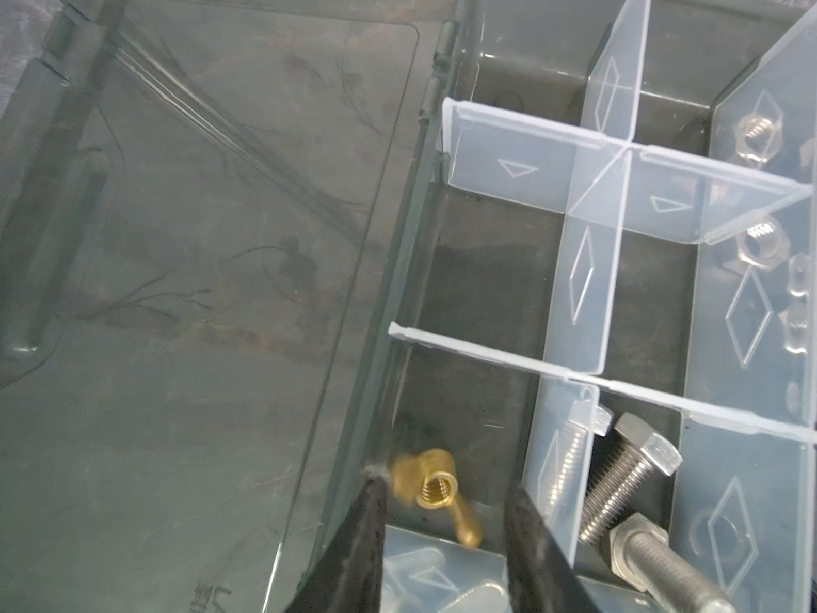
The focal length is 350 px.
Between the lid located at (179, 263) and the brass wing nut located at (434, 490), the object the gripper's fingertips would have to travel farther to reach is the lid.
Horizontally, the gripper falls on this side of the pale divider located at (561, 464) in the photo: left
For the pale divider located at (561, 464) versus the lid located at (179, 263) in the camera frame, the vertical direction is down.
